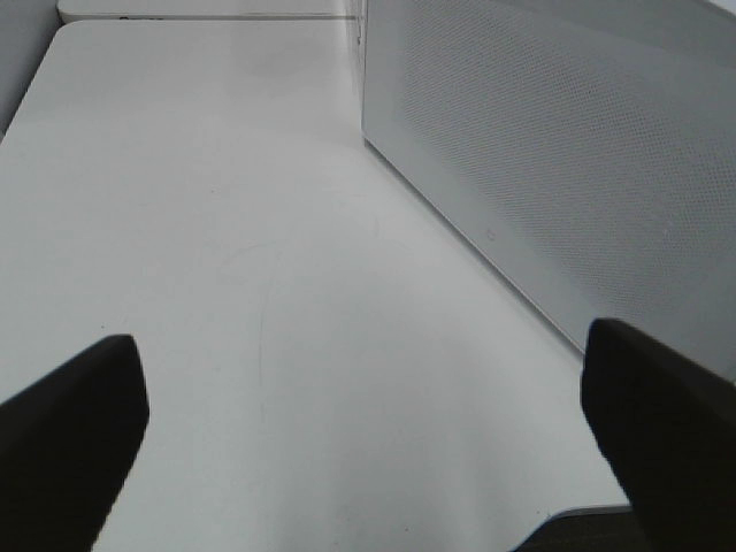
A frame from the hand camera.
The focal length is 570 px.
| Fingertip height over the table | 24.4 cm |
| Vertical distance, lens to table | 35.7 cm |
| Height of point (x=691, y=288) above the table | 12.3 cm |
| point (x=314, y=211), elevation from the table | 0.0 cm |
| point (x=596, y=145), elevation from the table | 15.9 cm |
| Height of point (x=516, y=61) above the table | 17.2 cm |
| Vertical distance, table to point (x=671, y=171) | 17.3 cm |
